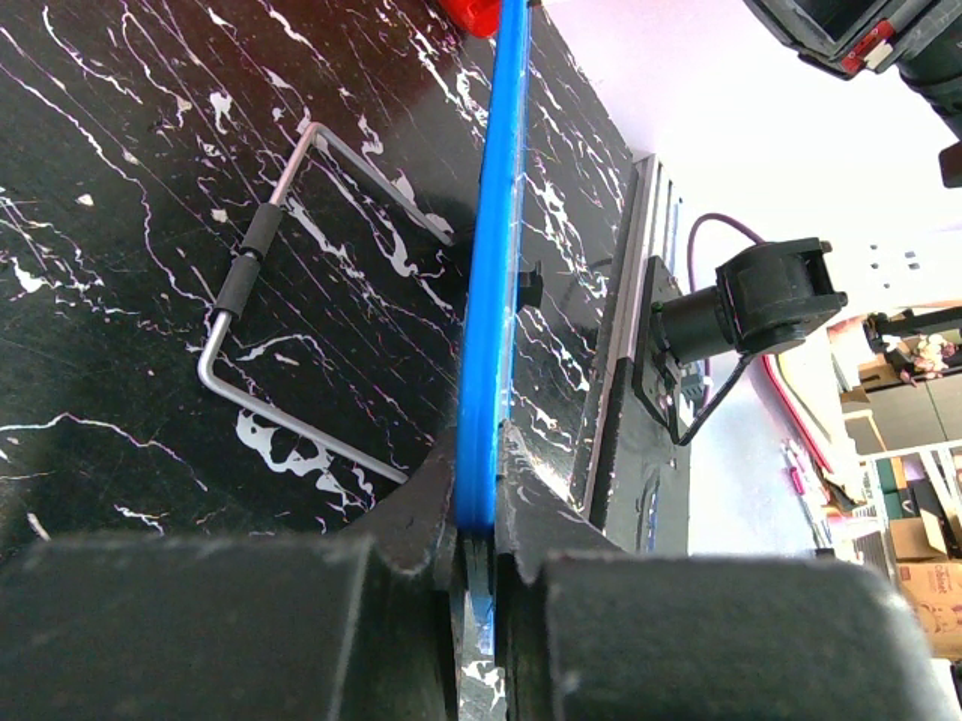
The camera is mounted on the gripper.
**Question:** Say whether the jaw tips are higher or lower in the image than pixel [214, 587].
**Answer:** higher

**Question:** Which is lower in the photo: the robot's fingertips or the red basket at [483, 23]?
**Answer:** the robot's fingertips

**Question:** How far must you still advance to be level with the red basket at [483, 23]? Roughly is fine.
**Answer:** 40 cm

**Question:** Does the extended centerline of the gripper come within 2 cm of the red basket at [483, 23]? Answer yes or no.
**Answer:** no

